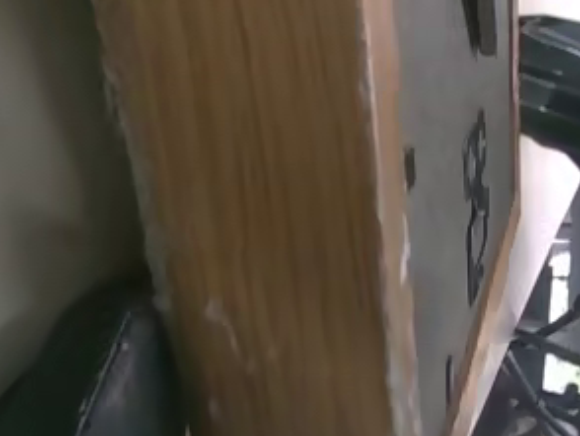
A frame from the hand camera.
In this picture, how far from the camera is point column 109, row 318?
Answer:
Approximately 2.9 inches.
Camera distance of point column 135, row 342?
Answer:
Approximately 2.8 inches.
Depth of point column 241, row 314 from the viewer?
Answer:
Approximately 2.9 inches.
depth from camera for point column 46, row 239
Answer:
Approximately 3.4 inches.
